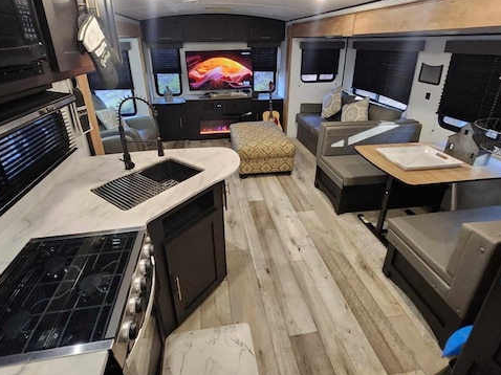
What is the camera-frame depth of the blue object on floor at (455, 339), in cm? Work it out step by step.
Edge pixels: (466, 325), (449, 358)
Physical span parallel to the image plane ~ 17.6 cm
Apparent span = sqrt((466 - 449)**2 + (358 - 325)**2) = 37 px
Focal length ~ 260 px
Distance = focal length * physical span / apparent span = 260 * 17.6 / 37 = 123.7 cm
